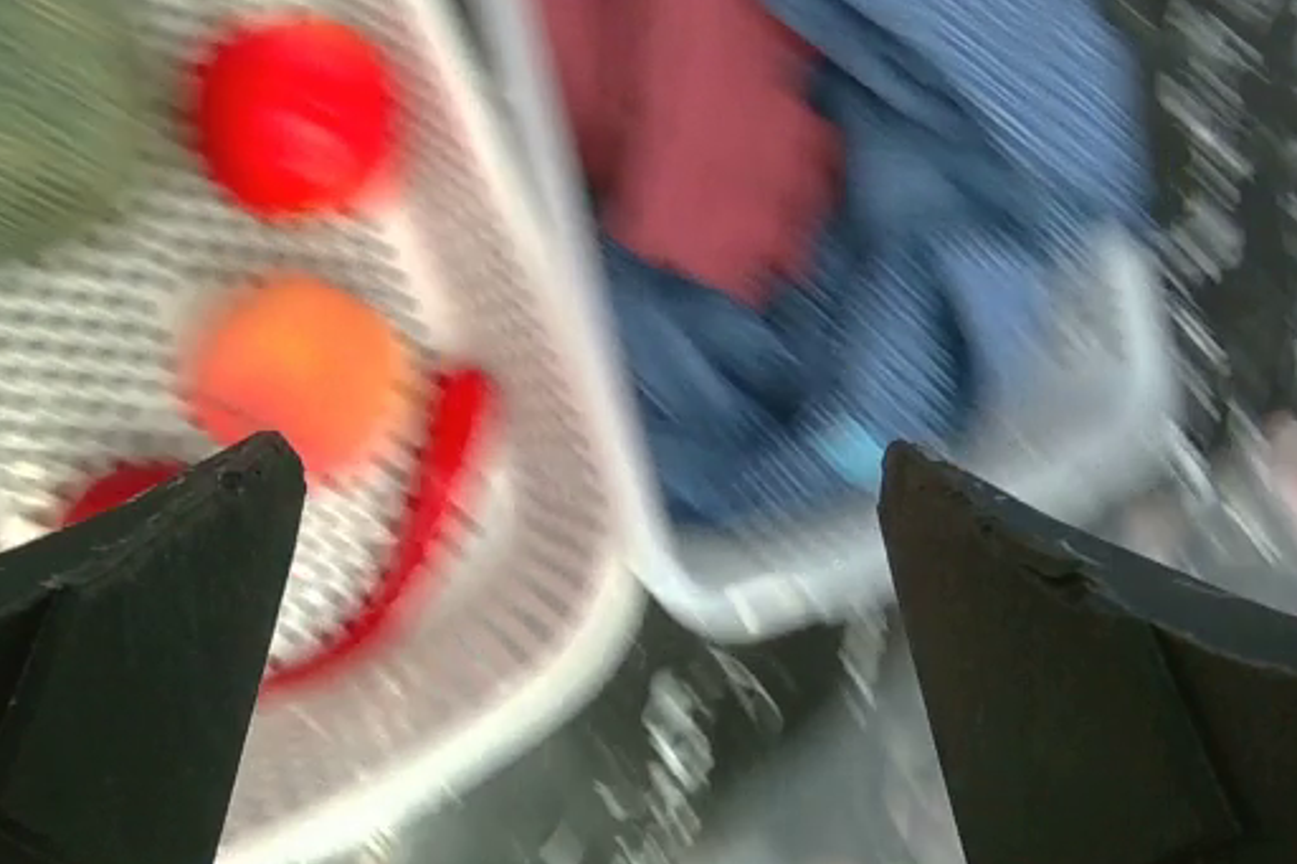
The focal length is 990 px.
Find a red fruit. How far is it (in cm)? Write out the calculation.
Location: (295, 115)
Edges: (188, 117), (404, 117)
Size in pixels = 404 - 188 = 216 px
Actual size ≈ 7.7 cm
Depth = focal length * actual size / size in pixels = 990 * 7.7 / 216 = 35.3 cm
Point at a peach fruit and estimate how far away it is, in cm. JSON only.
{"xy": [295, 368], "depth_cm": 35.2}
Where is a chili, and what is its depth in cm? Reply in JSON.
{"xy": [426, 508], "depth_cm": 40.0}
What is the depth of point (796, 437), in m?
0.397
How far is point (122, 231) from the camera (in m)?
0.387
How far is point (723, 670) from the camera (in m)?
0.466
